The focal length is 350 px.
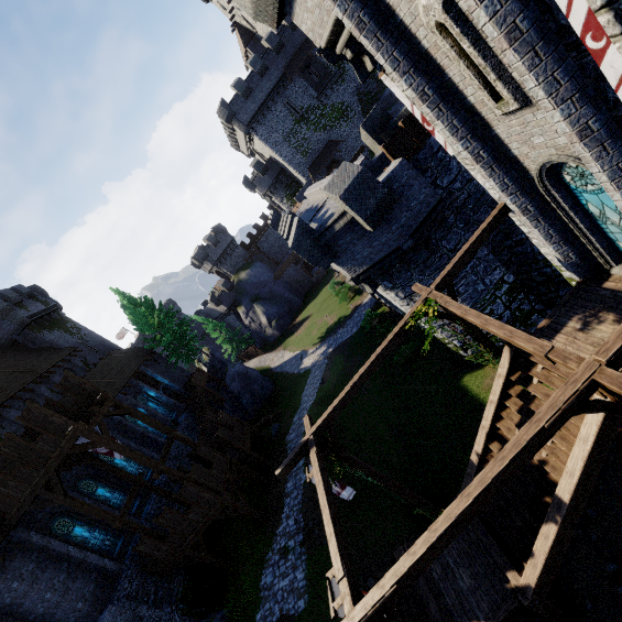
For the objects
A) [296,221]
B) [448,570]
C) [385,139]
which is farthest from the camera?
[385,139]

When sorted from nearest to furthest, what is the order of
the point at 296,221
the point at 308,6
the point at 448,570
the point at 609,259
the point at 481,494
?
the point at 481,494 < the point at 308,6 < the point at 609,259 < the point at 448,570 < the point at 296,221

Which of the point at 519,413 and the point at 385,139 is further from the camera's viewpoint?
the point at 385,139

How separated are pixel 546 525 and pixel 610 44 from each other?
9.67m

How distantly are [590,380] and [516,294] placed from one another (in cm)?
1126

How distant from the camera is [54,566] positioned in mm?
17823

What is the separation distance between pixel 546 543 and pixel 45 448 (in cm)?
2000

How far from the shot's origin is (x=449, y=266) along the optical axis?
1079cm

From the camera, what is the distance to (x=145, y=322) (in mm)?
37950

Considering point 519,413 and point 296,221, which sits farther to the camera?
point 296,221

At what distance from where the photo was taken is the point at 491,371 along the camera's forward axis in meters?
17.2

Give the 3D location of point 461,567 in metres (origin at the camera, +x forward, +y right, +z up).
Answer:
(10.40, 4.64, -7.87)

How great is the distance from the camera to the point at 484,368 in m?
17.6

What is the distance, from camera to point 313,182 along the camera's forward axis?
44.6m

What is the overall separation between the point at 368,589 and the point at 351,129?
150ft

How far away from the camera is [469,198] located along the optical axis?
14482mm

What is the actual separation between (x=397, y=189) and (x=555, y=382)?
8.20 m

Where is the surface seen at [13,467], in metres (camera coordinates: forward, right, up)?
(21.50, -17.66, -9.35)

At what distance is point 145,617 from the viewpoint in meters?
17.2

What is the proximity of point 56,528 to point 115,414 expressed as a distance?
7.18 m

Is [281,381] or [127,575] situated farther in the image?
[281,381]

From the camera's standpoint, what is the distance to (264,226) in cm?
6152

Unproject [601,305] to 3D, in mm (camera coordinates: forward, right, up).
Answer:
(8888, 7595, 138)
